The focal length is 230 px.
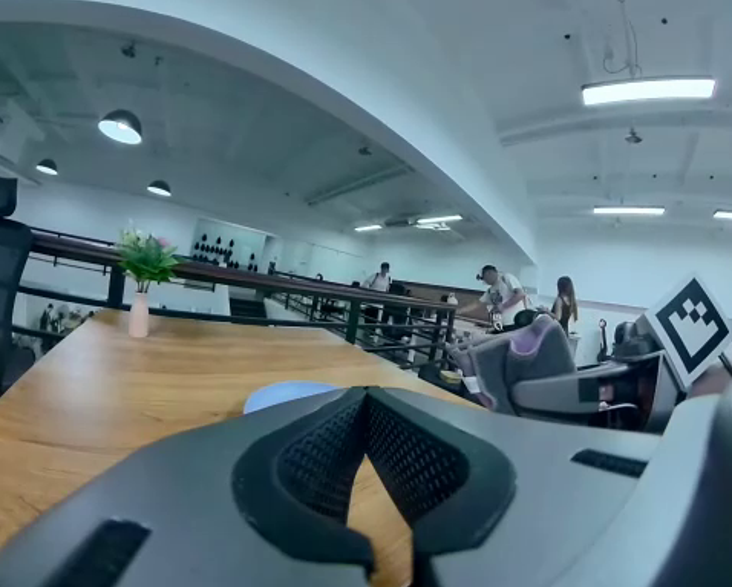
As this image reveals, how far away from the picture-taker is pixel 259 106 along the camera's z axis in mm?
2534

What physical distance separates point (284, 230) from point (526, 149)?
17.726 feet

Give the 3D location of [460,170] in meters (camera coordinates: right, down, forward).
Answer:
(1.014, -1.292, 2.169)

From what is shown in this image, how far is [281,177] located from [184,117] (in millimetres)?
2353

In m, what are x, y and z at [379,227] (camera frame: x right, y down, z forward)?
(0.335, -1.669, 5.697)

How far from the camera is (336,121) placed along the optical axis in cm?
286.2

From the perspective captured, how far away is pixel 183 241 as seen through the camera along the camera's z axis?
4.303 m

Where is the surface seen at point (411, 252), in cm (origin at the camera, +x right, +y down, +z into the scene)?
(115.4, -104.5, 576.0)

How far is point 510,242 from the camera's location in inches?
149.35

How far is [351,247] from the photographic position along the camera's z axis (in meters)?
5.735

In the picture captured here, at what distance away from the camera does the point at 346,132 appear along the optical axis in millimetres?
3092

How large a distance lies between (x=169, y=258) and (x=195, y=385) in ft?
1.189

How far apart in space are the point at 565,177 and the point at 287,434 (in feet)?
17.279

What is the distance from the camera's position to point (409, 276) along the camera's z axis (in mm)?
5718

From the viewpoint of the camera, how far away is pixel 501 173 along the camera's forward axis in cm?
302.0

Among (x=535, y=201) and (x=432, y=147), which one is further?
(x=535, y=201)

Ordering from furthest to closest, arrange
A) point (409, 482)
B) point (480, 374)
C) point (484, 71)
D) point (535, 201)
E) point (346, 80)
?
point (535, 201) > point (484, 71) > point (346, 80) > point (480, 374) > point (409, 482)

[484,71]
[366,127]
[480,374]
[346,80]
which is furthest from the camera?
[484,71]

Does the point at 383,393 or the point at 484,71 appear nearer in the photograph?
the point at 383,393

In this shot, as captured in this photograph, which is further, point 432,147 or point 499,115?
point 499,115

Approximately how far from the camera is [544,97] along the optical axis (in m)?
1.856

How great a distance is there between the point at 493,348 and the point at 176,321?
1000 millimetres

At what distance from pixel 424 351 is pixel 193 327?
89.55 inches
